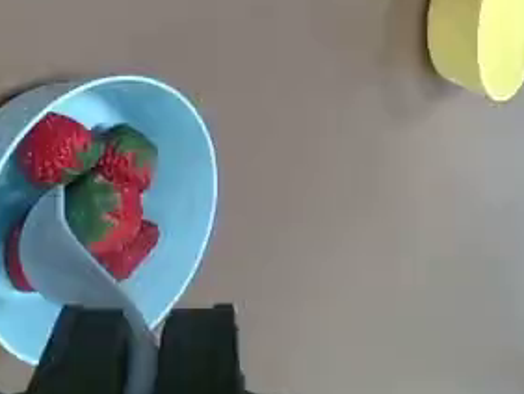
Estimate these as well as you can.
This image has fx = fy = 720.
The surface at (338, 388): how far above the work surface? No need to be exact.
0 cm
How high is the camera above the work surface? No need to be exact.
26 cm
